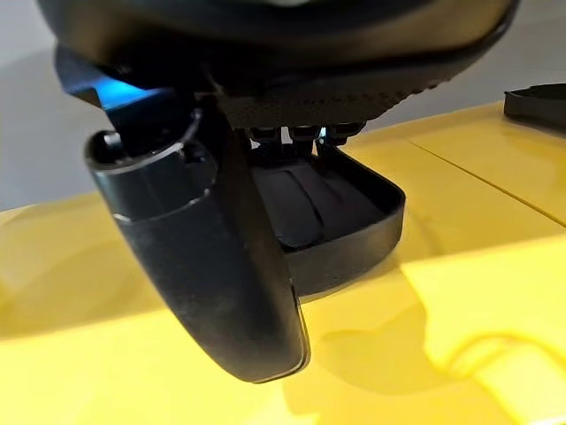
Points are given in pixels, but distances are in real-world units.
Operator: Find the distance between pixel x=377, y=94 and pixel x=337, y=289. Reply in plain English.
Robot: It's about 12.9 centimetres.
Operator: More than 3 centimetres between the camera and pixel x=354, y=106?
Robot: yes
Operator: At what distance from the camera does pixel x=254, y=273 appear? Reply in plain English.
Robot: Around 6.7 centimetres.
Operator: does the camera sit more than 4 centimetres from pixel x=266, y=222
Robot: yes
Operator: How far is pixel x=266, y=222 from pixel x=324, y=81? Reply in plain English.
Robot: roughly 3.6 centimetres
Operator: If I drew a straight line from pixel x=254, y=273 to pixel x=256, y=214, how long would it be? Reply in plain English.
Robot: roughly 1.5 centimetres
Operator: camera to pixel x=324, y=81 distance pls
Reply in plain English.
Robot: About 5.9 centimetres.
